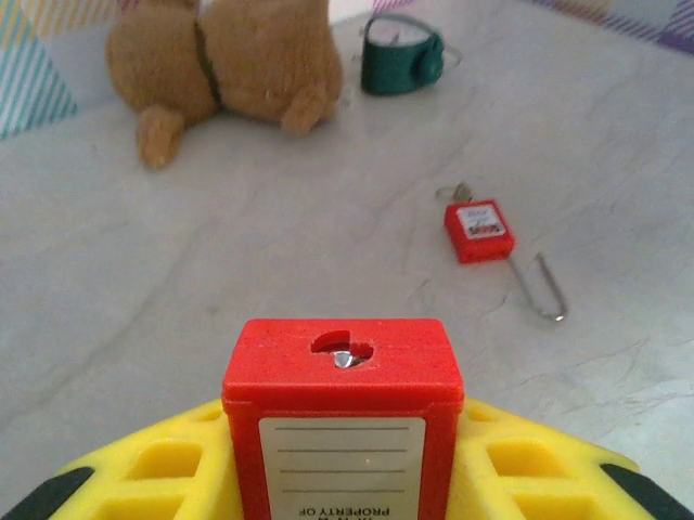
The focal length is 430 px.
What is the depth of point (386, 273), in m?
0.311
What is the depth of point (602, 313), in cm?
28.0
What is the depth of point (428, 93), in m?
0.474
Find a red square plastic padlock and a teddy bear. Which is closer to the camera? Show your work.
Red square plastic padlock: pixel (343, 408), depth ≈ 6.5 cm
Teddy bear: pixel (258, 60), depth ≈ 37.7 cm
Compare the depths: 6.5 < 37.7
Closer: red square plastic padlock
